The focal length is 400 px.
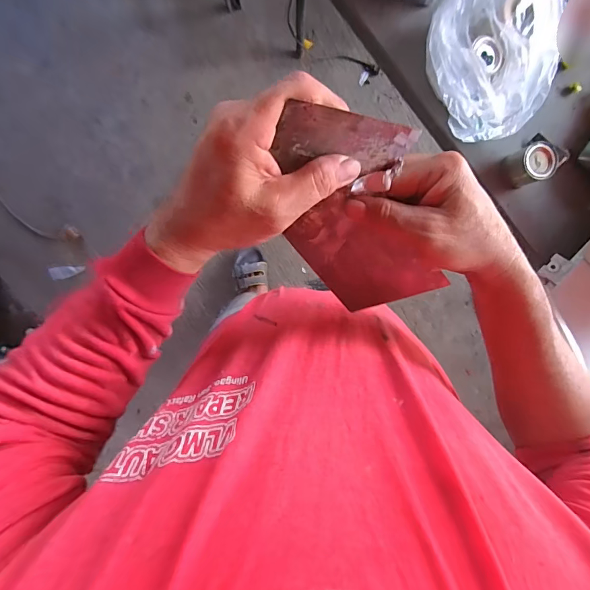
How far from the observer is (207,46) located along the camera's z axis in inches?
52.40

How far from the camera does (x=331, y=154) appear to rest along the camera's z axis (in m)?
0.26

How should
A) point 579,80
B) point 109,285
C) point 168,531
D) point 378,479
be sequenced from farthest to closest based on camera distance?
point 579,80 > point 109,285 > point 378,479 > point 168,531

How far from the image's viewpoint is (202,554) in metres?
0.18

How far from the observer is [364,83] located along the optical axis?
4.363ft

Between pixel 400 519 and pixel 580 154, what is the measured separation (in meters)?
0.81

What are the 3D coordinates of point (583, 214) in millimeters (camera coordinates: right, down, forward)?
(571, -159, 702)

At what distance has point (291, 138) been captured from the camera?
0.826ft

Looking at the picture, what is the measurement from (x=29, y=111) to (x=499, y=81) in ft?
4.57

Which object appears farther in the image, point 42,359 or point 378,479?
point 42,359

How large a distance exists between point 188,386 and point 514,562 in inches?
9.48

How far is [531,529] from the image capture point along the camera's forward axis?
0.20 meters

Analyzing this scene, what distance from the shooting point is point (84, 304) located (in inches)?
12.15

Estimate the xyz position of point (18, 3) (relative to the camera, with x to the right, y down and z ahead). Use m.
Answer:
(-0.824, -0.893, 1.353)

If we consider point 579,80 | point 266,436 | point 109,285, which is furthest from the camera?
point 579,80

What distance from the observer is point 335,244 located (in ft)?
1.09

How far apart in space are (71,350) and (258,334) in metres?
0.14

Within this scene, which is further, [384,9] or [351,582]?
[384,9]

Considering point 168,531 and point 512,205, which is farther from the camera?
point 512,205

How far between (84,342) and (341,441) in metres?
0.19

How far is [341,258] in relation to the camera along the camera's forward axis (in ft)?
1.11

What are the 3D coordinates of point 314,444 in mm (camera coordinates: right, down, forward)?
(14, 91, 240)

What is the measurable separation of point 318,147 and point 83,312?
0.668ft
